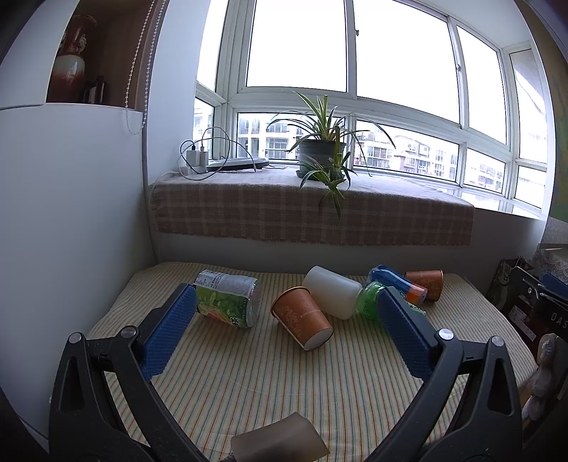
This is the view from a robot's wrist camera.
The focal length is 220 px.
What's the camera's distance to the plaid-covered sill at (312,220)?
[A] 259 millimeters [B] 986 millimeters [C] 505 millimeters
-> [C]
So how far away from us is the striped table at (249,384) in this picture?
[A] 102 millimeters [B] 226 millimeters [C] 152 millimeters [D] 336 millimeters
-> [B]
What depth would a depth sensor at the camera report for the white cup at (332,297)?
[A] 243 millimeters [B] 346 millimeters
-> [B]
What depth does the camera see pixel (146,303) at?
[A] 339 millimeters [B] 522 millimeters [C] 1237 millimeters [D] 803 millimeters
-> [A]
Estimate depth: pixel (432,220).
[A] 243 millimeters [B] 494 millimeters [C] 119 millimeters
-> [B]
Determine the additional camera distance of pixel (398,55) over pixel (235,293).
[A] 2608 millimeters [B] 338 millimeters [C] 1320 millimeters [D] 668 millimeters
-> [D]
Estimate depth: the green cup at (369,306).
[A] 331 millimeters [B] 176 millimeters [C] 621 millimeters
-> [A]
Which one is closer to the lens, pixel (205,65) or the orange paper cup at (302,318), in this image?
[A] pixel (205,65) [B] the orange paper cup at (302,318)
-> [B]
